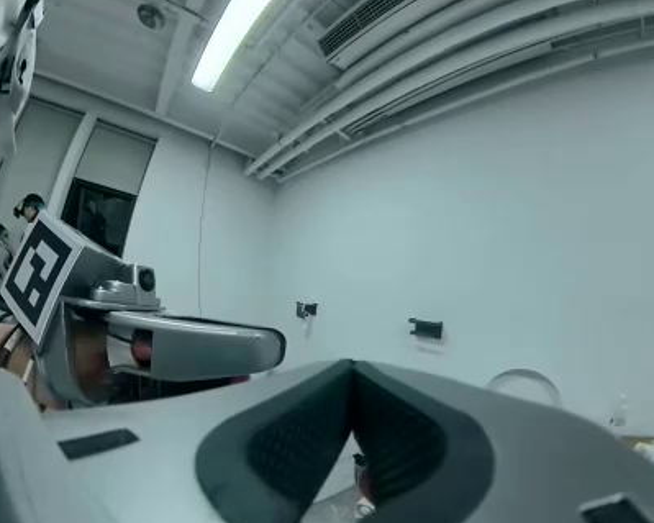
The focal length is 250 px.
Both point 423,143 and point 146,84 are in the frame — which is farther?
point 146,84

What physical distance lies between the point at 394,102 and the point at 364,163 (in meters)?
0.546

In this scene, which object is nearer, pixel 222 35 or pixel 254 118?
pixel 222 35

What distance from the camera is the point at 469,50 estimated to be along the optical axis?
2.957 ft

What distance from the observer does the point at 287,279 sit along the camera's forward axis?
2524 mm

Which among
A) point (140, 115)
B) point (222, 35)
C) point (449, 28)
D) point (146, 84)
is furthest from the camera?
point (140, 115)

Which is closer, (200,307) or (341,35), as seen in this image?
(341,35)

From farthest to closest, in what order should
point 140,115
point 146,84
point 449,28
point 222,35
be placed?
1. point 140,115
2. point 146,84
3. point 222,35
4. point 449,28

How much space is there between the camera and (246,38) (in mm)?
1214

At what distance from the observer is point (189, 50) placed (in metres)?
1.459

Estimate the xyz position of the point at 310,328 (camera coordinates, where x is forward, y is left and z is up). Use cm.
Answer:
(210.7, 14.4, -57.7)

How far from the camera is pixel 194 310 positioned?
2420mm

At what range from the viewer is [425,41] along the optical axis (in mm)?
954

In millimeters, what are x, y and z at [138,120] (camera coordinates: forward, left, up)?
(2092, 2070, 1446)

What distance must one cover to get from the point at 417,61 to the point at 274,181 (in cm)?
235.8

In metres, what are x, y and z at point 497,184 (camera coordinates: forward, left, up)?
(1.083, -0.897, 0.397)

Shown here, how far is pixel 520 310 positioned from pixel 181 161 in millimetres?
3174

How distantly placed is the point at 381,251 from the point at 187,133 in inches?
99.67

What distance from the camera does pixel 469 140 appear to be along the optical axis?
122.5 cm

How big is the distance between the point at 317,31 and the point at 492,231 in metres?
1.716

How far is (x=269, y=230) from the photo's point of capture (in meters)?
3.010

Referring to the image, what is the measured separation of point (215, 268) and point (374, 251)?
1.787 metres

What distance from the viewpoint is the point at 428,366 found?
1253mm
